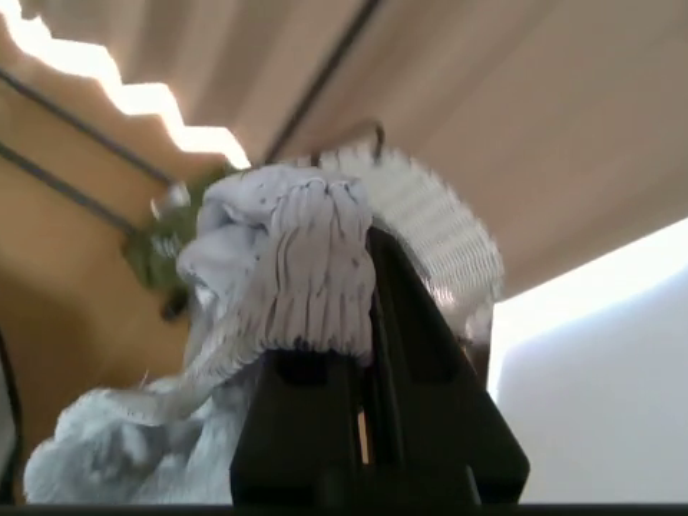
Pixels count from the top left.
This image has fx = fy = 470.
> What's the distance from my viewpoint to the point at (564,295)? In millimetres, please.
1106 mm
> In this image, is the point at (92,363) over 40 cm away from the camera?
yes
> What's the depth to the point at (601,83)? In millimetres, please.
916 mm
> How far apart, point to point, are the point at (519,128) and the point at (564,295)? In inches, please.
15.6 in
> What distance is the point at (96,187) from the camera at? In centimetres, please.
89.9 cm
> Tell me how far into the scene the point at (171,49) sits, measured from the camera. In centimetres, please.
98.3 cm
